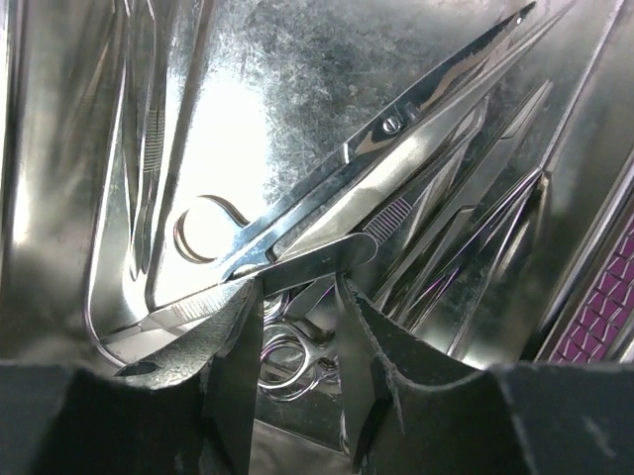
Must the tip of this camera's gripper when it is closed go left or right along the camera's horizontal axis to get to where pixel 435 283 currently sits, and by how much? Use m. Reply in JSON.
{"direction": "right", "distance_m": 0.048}

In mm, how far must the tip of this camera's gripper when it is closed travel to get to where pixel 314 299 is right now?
13

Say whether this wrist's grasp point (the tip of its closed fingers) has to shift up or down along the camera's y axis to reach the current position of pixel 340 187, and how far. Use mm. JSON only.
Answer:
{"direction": "up", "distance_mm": 34}

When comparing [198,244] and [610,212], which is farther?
[198,244]

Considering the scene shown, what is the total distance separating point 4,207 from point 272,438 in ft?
0.430

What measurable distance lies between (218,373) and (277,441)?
12.3 cm

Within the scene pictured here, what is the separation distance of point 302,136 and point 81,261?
10.3 centimetres

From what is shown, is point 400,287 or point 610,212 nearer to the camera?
point 610,212

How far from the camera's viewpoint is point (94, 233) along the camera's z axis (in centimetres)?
16.8

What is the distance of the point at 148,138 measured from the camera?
0.154 metres

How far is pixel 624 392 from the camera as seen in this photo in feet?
0.109

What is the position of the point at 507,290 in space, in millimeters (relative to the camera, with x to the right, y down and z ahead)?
(65, 18, 148)

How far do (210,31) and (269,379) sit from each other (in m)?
0.131

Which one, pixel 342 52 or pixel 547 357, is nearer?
pixel 547 357

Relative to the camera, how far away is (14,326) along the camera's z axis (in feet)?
0.464

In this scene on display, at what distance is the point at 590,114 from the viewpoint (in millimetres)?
129

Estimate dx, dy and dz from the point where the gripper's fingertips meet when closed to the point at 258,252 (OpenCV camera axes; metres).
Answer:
(-0.015, -0.012, 0.008)

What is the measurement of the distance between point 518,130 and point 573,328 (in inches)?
2.49

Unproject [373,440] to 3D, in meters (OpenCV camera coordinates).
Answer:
(0.009, 0.033, 0.069)

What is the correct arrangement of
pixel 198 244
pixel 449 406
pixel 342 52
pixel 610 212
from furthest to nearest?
pixel 198 244
pixel 342 52
pixel 610 212
pixel 449 406

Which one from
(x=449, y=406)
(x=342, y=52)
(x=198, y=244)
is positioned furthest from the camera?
(x=198, y=244)

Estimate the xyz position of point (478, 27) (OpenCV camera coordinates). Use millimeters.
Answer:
(48, -63, 129)

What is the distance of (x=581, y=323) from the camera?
0.099m

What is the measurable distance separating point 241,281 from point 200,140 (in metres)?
0.054

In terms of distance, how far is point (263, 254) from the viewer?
0.157m

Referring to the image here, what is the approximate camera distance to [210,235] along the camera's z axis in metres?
0.159

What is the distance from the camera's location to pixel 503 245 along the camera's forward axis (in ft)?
0.473
